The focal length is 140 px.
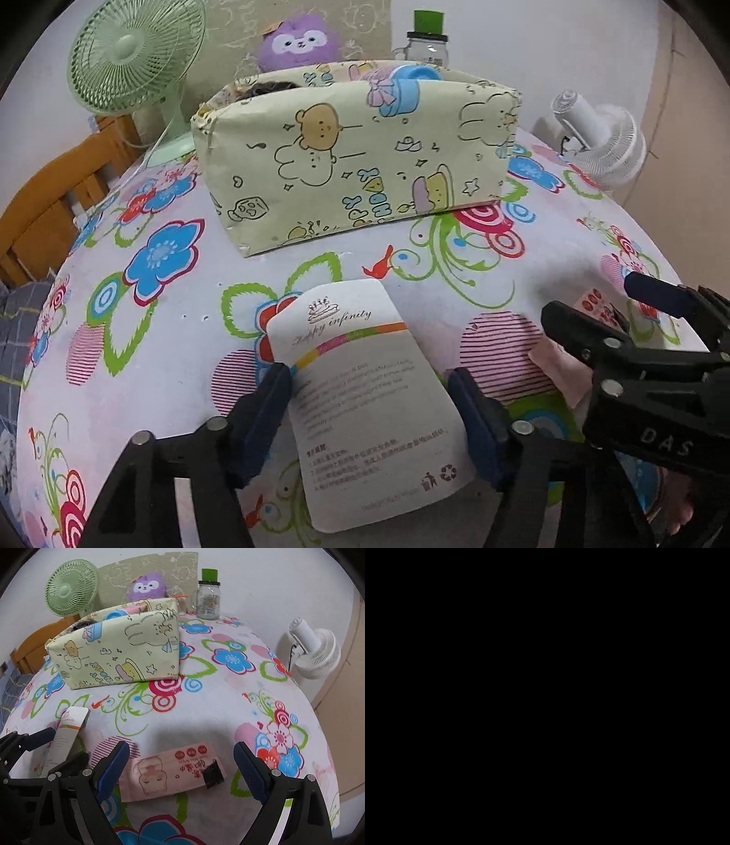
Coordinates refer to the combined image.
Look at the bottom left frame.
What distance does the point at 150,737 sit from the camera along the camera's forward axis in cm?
14.1

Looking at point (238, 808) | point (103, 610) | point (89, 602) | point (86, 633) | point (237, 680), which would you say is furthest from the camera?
point (89, 602)

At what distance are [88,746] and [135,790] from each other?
79mm

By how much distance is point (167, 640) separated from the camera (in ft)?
0.480

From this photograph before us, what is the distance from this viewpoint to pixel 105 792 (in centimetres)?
6.5

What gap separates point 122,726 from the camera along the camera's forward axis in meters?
0.149

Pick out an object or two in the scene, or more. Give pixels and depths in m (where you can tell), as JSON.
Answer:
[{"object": "white fan", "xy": [314, 651]}, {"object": "pink wipes packet", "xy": [163, 774], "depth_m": 0.107}]

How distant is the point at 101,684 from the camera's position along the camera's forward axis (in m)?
0.191

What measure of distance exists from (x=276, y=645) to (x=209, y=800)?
2.580ft

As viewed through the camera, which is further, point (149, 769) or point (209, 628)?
point (209, 628)

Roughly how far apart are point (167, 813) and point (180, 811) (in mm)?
12

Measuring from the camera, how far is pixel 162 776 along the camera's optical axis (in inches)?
4.17

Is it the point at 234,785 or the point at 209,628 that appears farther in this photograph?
the point at 209,628

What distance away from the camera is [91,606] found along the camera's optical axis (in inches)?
13.48

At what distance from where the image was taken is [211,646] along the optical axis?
0.867 feet

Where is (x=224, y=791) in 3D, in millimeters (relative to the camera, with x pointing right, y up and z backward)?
(38, -77, -102)

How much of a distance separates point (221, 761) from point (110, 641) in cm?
17.4

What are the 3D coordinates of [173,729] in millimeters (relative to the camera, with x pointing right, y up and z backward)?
(-8, -26, -147)
